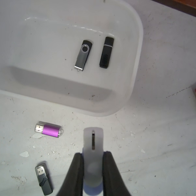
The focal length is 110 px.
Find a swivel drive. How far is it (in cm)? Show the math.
Pixel: (83, 56)
Edges: (78, 69), (88, 41)
Size in the image = √((88 − 78)² + (69 − 41)²) = 30 px
Real size ≈ 5.7 cm
Depth = focal length × real size / size in the image = 110 × 5.7 / 30 = 20.9 cm
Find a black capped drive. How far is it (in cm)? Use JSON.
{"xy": [106, 52], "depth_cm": 21.2}
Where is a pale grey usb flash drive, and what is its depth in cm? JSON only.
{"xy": [93, 142], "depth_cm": 8.8}
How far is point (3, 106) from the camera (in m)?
0.222
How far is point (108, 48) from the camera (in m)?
0.212
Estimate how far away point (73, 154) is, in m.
0.216
